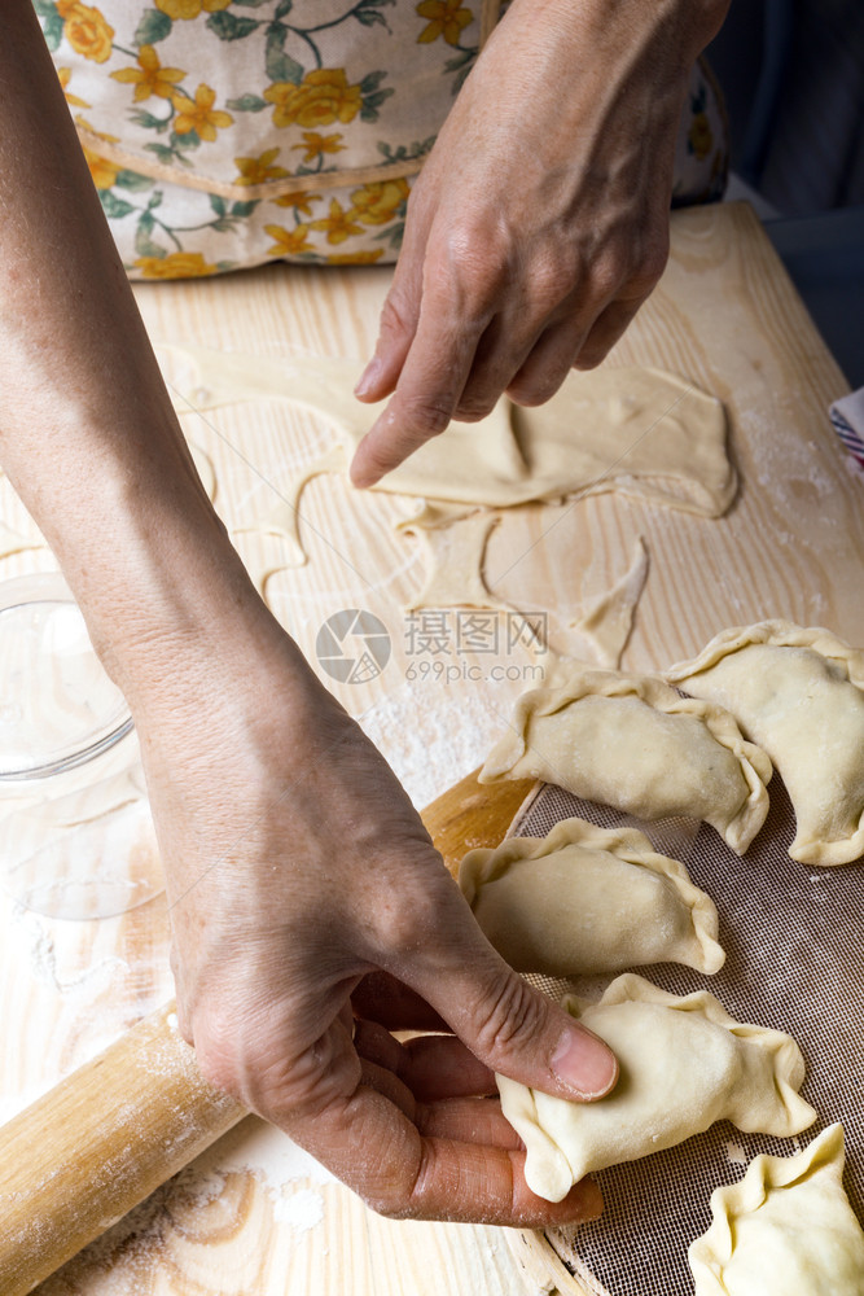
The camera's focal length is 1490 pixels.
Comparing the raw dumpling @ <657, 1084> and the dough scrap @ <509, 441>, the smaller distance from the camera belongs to the raw dumpling.
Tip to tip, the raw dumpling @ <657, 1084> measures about 8.4 cm.
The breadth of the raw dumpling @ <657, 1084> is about 5.1 cm.
